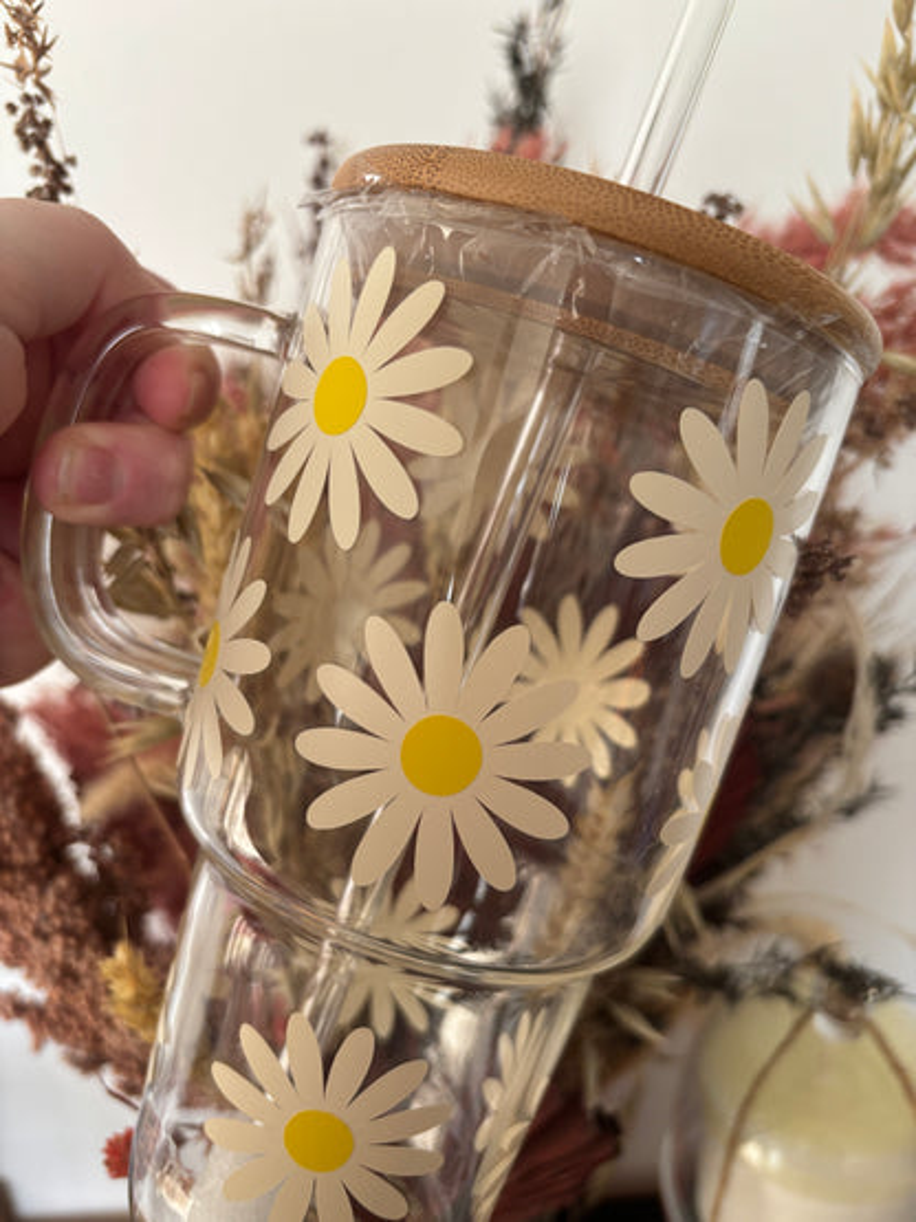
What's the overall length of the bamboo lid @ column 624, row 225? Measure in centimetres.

About 8.6 centimetres

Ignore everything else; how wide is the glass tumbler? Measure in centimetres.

About 12.0 centimetres

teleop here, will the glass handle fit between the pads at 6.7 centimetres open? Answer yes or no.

Yes

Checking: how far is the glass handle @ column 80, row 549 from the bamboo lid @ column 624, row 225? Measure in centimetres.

About 13.9 centimetres

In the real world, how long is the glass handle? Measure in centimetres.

About 7.8 centimetres

